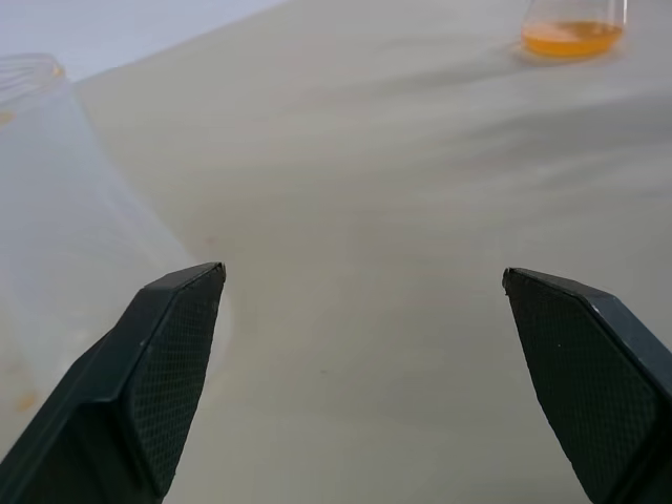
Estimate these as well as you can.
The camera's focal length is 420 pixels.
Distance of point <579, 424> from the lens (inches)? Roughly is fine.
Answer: 3 in
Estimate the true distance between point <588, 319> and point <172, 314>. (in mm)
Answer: 70 mm
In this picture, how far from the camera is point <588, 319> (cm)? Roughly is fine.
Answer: 7 cm
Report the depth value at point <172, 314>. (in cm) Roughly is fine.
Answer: 7 cm
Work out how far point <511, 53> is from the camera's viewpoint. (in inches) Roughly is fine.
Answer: 15 in
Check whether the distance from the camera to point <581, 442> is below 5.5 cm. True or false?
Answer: false
